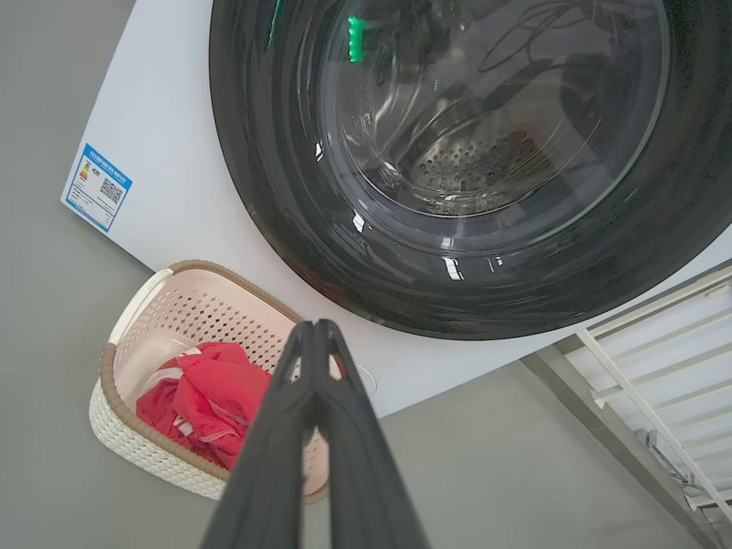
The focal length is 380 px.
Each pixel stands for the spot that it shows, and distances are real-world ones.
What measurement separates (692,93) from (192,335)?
54.2 cm

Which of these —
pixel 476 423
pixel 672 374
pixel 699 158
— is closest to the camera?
pixel 699 158

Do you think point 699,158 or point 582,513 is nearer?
point 699,158

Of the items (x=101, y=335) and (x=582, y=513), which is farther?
(x=582, y=513)

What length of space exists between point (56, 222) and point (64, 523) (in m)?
0.336

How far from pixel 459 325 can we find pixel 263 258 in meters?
0.234

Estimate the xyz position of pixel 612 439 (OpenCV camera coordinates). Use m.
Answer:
(0.798, 0.538, 1.285)

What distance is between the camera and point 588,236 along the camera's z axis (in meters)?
0.358

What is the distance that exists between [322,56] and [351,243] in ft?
0.558

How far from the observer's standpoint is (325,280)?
402mm

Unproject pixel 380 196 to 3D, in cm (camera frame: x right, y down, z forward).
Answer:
(1.4, -8.2, 39.2)

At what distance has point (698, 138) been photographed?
297mm

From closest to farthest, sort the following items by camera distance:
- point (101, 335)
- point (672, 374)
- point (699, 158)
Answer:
point (699, 158), point (101, 335), point (672, 374)

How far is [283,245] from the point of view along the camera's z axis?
0.381 m

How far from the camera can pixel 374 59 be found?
0.316 metres

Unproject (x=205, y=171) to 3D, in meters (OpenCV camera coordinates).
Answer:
(-0.167, -0.107, 0.368)

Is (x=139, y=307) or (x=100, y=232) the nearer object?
(x=139, y=307)

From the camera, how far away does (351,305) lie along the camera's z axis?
0.419 metres

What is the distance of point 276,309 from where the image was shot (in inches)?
18.20

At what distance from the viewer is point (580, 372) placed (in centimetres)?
128.9

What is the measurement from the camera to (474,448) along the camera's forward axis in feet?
2.753

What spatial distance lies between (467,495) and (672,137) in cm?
68.1

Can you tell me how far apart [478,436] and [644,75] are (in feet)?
2.571
